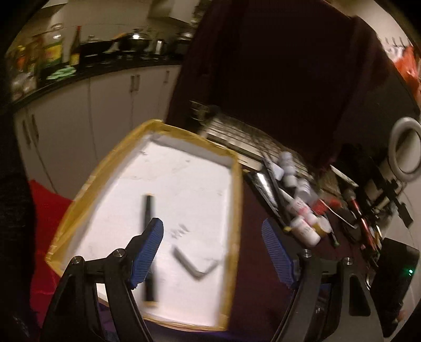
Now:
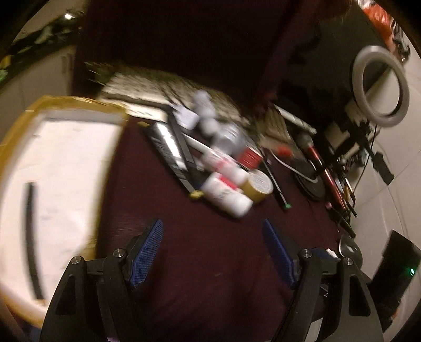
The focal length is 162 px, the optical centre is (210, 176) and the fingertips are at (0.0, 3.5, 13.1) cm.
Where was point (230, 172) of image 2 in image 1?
[308, 216]
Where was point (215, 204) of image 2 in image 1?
[298, 237]
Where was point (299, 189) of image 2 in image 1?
[343, 233]
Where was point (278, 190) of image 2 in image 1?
[332, 231]
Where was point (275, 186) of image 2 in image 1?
[329, 228]
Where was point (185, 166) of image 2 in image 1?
[278, 208]
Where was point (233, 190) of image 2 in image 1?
[311, 228]
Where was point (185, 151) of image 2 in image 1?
[280, 197]
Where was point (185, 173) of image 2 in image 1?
[279, 213]
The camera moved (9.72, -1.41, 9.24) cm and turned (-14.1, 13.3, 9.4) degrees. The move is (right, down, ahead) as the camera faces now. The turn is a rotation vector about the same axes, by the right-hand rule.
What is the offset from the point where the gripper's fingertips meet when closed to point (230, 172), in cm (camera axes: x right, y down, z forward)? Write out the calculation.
Match in image 1: (308, 216)
Lens distortion: too large to triangulate
Depth by eye ~ 19.7 cm
Right of the camera = (x - centre x) * depth / focal length = (230 - 210) * 19.7 / 162 = 2.4 cm
Down from the camera = (y - centre y) * depth / focal length = (172 - 176) * 19.7 / 162 = -0.5 cm
Offset = (right, down, depth) - fingertips = (2.4, -0.5, 19.7) - (0.0, 3.5, 13.1) = (2.4, -4.0, 6.6) cm
Between the fingers? no
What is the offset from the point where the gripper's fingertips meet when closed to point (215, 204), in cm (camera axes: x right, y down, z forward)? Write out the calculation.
Match in image 1: (298, 237)
Lens distortion: too large to triangulate
Depth by eye ~ 19.4 cm
Right of the camera = (x - centre x) * depth / focal length = (215 - 210) * 19.4 / 162 = 0.6 cm
Down from the camera = (y - centre y) * depth / focal length = (204 - 176) * 19.4 / 162 = 3.4 cm
Offset = (right, down, depth) - fingertips = (0.6, 3.4, 19.4) - (0.0, 3.5, 13.1) = (0.6, -0.1, 6.3) cm
Between the fingers? no
